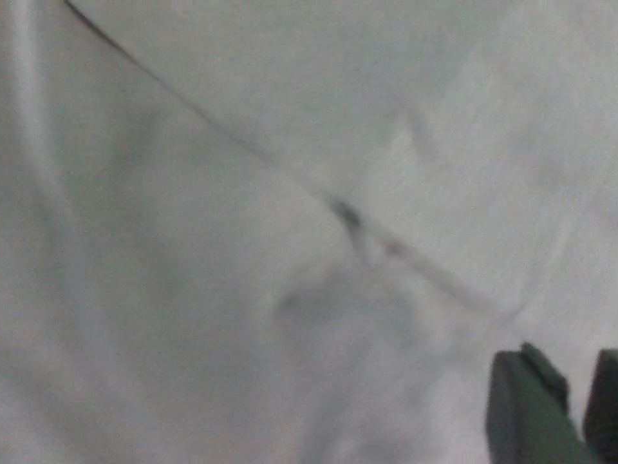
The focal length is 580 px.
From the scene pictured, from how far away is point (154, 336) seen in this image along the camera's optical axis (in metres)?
0.248

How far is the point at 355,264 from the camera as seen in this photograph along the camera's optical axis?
0.829 ft

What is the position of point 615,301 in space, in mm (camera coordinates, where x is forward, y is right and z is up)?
(258, 139, -32)

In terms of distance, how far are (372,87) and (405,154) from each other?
33 mm

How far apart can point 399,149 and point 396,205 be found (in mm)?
24

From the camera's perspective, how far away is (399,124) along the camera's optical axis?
255mm

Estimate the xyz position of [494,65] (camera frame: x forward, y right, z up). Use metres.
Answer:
(0.258, 0.082, 0.074)

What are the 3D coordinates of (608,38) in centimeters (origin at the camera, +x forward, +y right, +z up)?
(25.8, 13.5, 8.7)

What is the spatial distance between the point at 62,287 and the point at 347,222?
0.121 metres

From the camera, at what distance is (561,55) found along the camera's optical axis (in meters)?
0.259

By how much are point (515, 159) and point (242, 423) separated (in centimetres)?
16.6

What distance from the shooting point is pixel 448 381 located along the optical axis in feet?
0.831

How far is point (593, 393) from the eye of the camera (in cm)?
10.8

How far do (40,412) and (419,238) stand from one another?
173 millimetres

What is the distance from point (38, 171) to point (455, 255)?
178 mm

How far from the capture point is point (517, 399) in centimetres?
8.8

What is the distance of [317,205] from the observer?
0.252 metres

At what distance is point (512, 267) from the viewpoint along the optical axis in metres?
0.257
